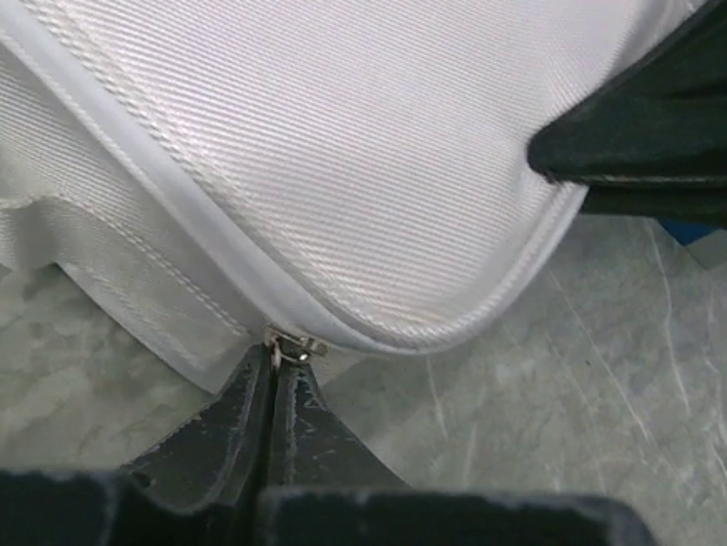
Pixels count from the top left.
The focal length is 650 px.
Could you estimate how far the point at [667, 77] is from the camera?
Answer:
From where the picture was taken, the point at [667, 77] is about 7.1 inches away.
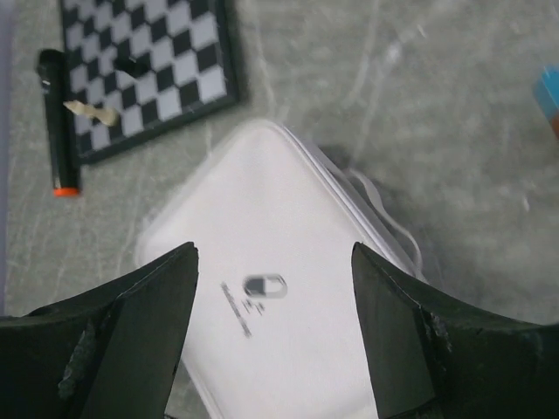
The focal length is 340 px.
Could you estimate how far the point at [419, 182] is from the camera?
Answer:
From where the picture was taken, the point at [419, 182] is about 12.7 inches away.
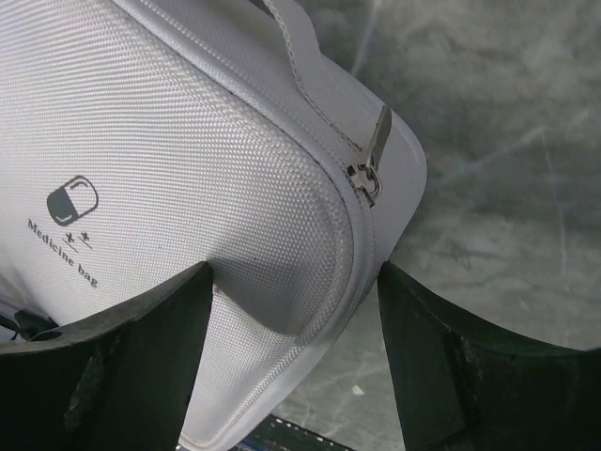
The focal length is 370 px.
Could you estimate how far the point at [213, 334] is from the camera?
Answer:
From where the picture was taken, the point at [213, 334] is about 6.2 inches away.
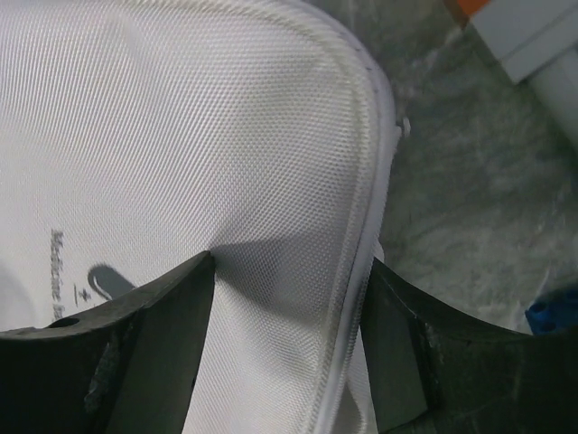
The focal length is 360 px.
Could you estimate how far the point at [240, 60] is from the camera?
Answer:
From where the picture was taken, the point at [240, 60] is about 4.4 inches away.
